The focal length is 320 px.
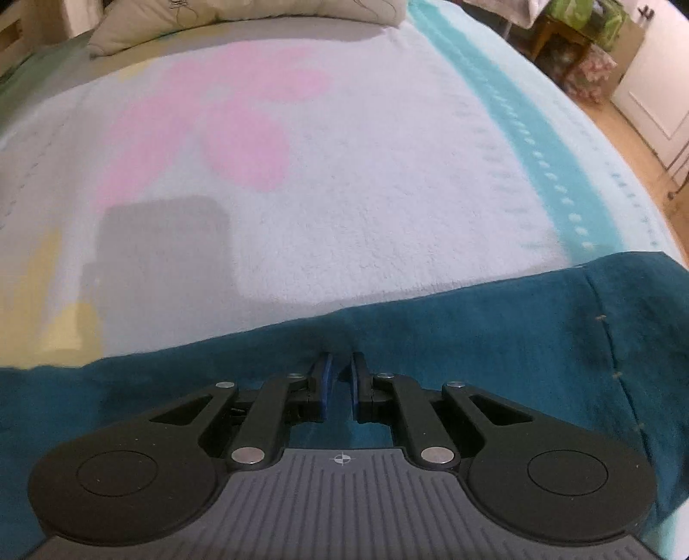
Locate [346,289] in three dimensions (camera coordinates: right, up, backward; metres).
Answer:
(-0.003, 0.000, -0.188)

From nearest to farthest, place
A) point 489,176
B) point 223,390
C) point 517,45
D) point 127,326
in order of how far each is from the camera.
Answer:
point 223,390
point 127,326
point 489,176
point 517,45

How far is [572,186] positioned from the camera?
0.883 ft

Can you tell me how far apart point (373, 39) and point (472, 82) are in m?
0.166

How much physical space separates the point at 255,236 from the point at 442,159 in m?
0.168

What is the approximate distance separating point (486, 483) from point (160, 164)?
290 mm

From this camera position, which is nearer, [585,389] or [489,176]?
[585,389]

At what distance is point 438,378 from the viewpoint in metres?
0.154

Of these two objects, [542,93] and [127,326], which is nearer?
[127,326]

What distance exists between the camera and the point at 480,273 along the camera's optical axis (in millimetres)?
203

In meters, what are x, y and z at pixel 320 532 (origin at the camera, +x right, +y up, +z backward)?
(-0.005, -0.040, -0.042)

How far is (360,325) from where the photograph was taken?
157mm

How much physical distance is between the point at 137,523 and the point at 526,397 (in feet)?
0.604

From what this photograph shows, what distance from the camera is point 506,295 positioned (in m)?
0.175

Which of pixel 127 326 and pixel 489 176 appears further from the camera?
pixel 489 176

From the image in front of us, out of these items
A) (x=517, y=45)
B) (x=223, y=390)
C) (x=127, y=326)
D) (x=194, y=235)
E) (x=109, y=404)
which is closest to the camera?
(x=223, y=390)

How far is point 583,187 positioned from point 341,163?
266 millimetres

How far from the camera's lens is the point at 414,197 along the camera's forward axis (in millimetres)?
227

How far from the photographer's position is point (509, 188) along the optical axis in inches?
9.76

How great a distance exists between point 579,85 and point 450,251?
188.9 centimetres

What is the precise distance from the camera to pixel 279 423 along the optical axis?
73 millimetres

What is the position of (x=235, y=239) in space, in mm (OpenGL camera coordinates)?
(-74, 32, -196)

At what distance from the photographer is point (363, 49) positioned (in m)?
0.351
